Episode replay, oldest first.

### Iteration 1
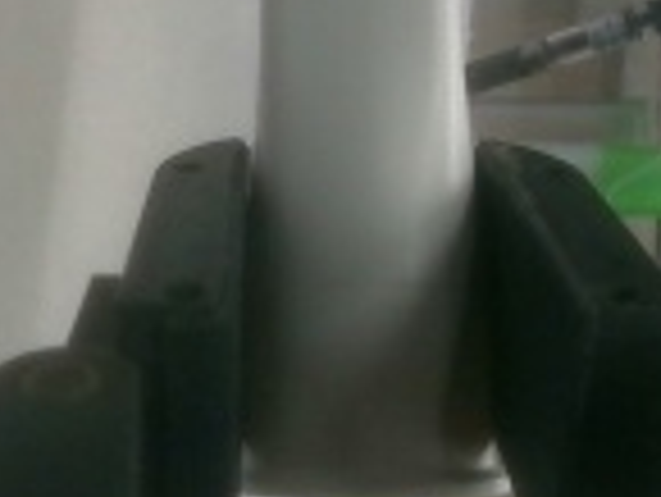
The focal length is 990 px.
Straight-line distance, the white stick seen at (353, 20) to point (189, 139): 146 mm.

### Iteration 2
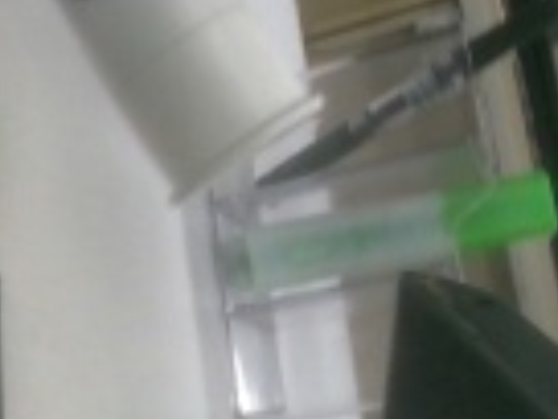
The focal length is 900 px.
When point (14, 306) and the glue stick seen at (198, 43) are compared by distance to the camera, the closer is the glue stick seen at (198, 43).
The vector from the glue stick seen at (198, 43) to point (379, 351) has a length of 192 mm.
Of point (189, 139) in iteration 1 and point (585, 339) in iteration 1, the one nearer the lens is point (585, 339) in iteration 1.
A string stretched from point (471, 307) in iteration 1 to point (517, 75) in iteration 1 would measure 246 mm.
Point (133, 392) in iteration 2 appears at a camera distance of 252 mm.
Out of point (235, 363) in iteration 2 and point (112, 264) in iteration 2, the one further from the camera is point (235, 363) in iteration 2.
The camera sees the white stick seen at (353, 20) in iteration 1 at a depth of 86 mm.
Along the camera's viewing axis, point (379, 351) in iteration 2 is 310 mm out.
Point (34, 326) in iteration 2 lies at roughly 210 mm from the camera.
